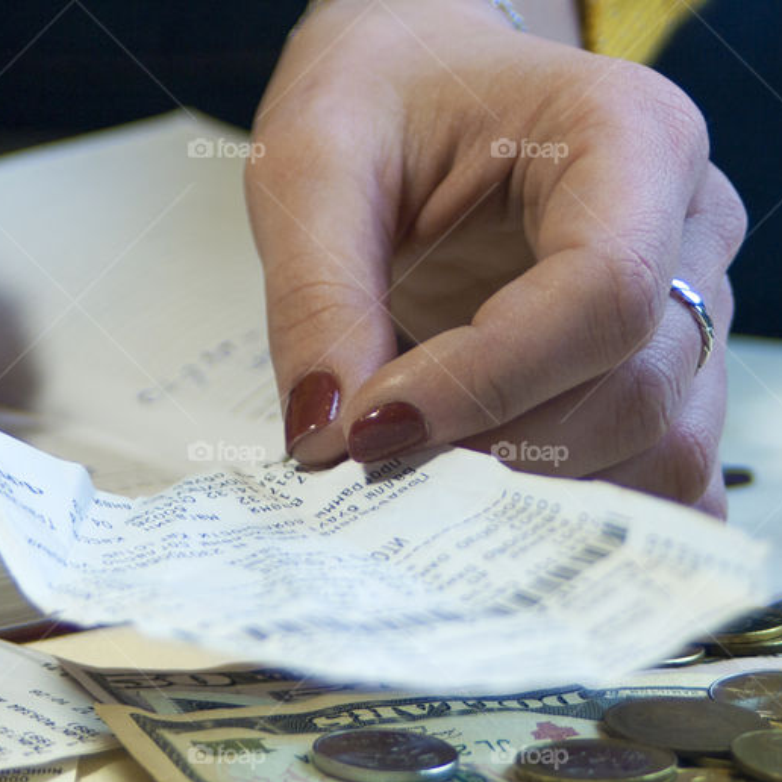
Question: The coin at x=682, y=725, length end to end? Reply in plain English.
Answer: It's 2.5 cm long.

Question: What is the depth value of the coin at x=682, y=725? Reply in plain English.
Answer: It's about 27.9 cm away.

Question: The silver coin at x=385, y=756 and the crumpled receipt at x=367, y=563: distance? Reply in plain English.
Answer: They're about 2.9 cm apart.

